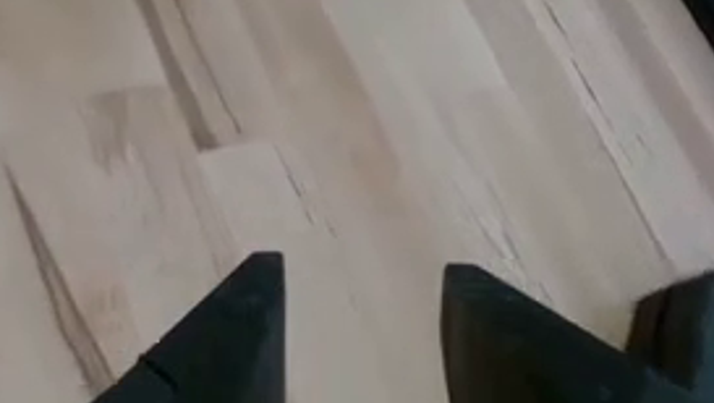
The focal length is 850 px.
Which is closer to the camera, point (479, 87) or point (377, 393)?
point (377, 393)

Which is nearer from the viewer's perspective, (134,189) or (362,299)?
(134,189)

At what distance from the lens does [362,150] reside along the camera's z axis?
0.359 meters

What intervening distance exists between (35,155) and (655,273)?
29.0 centimetres

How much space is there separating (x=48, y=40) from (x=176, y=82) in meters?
0.051

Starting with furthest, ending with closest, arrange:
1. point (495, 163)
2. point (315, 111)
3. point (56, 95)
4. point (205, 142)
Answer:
point (495, 163) → point (315, 111) → point (205, 142) → point (56, 95)

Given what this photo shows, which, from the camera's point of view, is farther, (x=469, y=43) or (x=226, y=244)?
(x=469, y=43)

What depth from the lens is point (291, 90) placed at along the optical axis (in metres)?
0.352

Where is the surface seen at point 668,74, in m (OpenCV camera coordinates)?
(0.176, -0.073, 0.496)

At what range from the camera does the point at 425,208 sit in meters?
0.363

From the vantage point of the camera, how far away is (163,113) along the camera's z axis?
1.041 feet

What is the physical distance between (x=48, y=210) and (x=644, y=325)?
0.844 feet

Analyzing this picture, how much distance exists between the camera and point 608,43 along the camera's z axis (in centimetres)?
47.9

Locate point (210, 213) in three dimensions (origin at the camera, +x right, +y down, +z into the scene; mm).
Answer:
(-54, 4, 310)

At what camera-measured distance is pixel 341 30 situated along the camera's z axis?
0.381m

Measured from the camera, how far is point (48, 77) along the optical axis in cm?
29.9

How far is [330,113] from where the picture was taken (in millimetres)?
358

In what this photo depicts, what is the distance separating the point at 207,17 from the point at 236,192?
80 mm

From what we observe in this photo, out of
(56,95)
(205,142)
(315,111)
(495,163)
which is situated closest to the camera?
(56,95)

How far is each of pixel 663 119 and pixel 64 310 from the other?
0.341 m

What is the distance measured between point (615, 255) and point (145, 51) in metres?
0.236

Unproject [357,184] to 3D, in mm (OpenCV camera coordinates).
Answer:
(-1, -7, 350)

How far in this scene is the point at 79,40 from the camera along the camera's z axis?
311 millimetres
